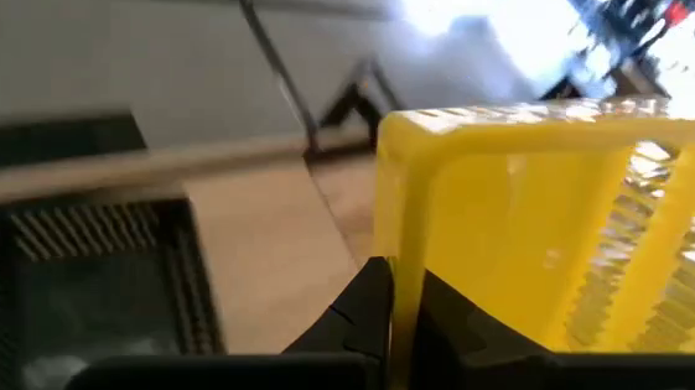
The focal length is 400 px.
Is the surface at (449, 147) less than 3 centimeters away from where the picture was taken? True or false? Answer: false
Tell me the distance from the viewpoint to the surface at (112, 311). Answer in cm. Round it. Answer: 26 centimeters
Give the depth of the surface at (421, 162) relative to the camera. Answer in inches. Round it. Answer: 3 inches
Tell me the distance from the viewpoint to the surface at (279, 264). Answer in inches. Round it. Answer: 14 inches
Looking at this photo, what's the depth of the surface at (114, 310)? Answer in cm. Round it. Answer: 27 centimeters
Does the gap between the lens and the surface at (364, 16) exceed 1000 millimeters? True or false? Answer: true
